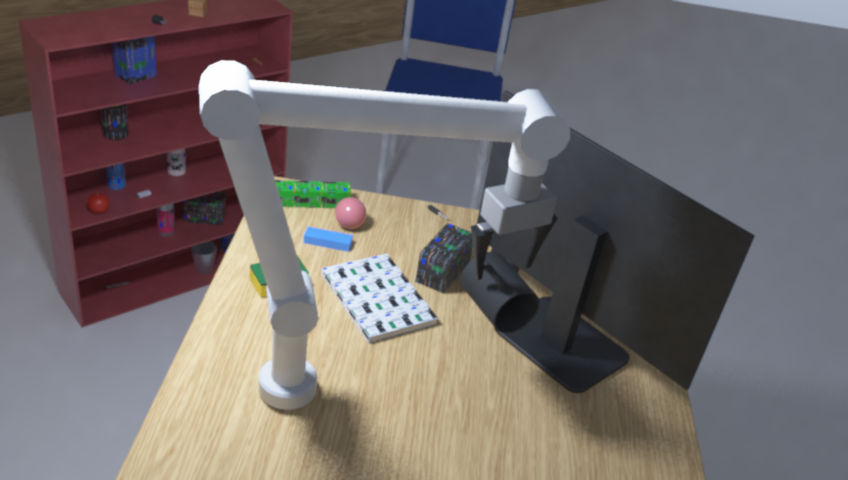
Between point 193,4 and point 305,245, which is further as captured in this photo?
point 193,4

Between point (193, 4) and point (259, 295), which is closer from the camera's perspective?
point (259, 295)

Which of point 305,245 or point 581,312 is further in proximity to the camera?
point 305,245

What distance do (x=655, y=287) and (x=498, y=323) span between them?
0.26 m

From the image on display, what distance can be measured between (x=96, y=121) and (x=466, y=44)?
1507 millimetres

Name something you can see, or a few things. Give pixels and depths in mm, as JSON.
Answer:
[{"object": "box", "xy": [444, 258], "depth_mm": 1693}, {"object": "block", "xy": [328, 239], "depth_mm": 1787}]

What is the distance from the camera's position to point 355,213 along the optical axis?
1.82m

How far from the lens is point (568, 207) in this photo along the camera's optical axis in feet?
4.99

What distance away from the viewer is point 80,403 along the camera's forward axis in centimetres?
249.4

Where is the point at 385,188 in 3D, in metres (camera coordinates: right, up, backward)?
(-0.158, 0.212, -3.611)

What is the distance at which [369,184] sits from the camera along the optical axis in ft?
11.88

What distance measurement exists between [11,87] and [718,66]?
376.8 centimetres

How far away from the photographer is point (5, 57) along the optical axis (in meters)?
3.56

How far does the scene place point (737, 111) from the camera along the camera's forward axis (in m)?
4.67

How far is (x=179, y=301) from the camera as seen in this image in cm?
289.4

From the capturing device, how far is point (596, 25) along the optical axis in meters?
5.42

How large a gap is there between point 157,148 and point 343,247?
104.8 centimetres

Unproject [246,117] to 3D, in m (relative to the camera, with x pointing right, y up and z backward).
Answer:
(-0.224, 0.154, -1.106)
